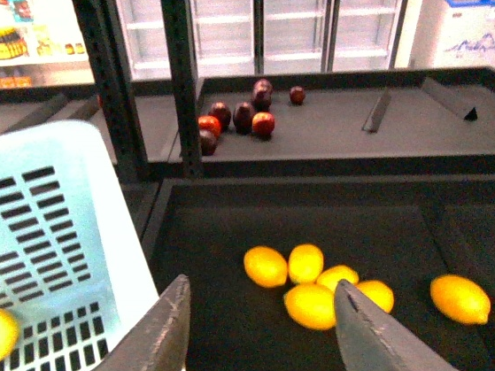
Operator: What depth does the camera see the basket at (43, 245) at (centimetres)?
Robot: 33.6 cm
Operator: Tell me whether the basket is left or right of the end effector.
Robot: left
